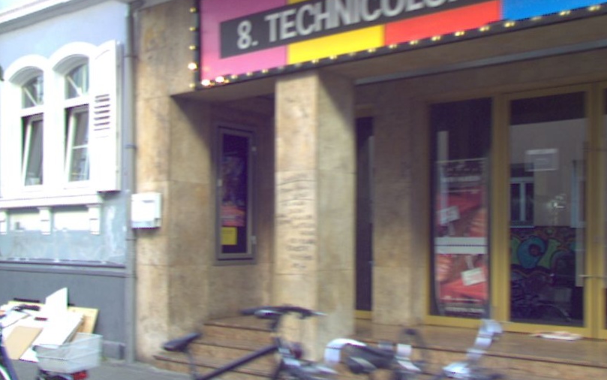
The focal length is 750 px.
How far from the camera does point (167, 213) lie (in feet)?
26.8

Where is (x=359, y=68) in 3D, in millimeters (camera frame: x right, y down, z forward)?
(517, -1114, 7220)

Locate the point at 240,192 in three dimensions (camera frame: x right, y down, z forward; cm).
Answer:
(-80, 4, 942)

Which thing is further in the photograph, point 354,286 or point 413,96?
point 413,96

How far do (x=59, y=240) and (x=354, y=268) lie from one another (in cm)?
424

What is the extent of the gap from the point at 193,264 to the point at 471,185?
125 inches

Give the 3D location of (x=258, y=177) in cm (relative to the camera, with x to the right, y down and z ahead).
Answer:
(-58, -15, 949)

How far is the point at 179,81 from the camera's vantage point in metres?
8.11

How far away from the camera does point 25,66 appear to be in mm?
10166

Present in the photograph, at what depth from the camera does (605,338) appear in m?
7.24

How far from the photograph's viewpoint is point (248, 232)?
927 centimetres

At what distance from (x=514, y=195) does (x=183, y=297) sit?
3718mm

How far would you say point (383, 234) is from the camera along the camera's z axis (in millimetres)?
8510

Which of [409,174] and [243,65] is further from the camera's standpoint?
[409,174]

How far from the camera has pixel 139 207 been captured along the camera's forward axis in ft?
27.1

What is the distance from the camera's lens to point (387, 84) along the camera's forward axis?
8.56 meters

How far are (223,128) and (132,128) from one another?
1125 mm

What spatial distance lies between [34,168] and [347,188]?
18.1ft

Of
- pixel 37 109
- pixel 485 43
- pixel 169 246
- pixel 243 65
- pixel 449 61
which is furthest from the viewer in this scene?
pixel 37 109

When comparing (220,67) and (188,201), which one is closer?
(220,67)

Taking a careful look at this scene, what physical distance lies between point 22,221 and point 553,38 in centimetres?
719

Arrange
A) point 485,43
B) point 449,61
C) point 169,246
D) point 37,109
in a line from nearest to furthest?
point 485,43, point 449,61, point 169,246, point 37,109

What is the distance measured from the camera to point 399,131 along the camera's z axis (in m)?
8.44
